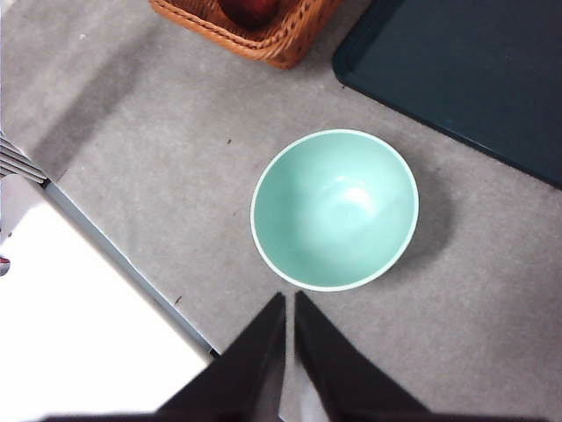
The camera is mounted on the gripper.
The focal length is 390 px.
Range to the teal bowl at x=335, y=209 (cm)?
33.5 cm

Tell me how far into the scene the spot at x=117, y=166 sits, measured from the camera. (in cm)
43.4 cm

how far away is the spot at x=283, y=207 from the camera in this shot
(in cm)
32.7 cm

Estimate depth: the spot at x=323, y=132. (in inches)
12.2 in

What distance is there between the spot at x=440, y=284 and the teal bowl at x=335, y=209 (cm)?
10.0 cm

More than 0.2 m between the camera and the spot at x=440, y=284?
yes

